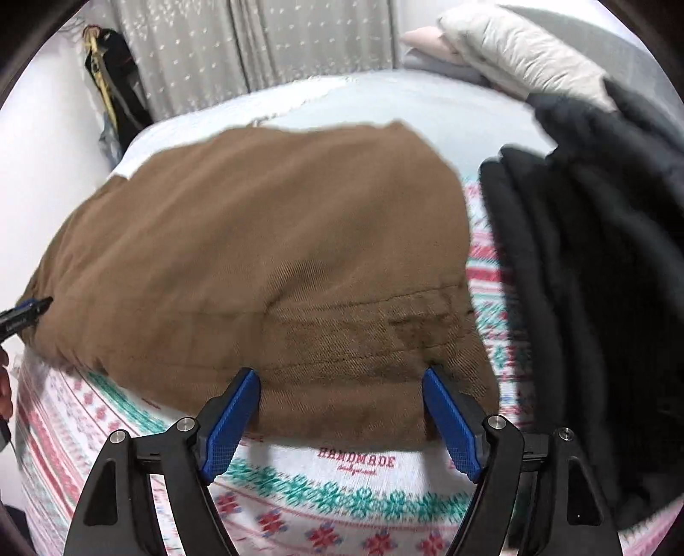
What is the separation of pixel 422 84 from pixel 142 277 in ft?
3.675

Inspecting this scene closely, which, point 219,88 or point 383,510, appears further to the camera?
point 219,88

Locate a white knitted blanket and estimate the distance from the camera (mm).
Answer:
(333, 492), 104 mm

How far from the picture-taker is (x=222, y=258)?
156mm

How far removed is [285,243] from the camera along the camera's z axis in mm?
153

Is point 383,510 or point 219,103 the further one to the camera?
point 219,103

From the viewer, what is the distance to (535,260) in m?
0.144

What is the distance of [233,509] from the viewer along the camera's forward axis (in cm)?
9.8

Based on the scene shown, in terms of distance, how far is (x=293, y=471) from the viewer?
11.3cm

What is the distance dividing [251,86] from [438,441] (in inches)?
92.58

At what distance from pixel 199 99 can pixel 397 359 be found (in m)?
2.278

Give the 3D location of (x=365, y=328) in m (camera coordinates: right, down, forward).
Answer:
(0.010, 0.014, 0.125)

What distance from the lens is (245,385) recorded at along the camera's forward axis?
3.98 inches

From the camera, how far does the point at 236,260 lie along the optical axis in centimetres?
15.4

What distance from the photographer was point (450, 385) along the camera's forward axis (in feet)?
0.315

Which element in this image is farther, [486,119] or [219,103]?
[219,103]

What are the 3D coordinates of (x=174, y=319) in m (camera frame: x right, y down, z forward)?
(-0.103, 0.012, 0.137)

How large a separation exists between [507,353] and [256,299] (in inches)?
6.00
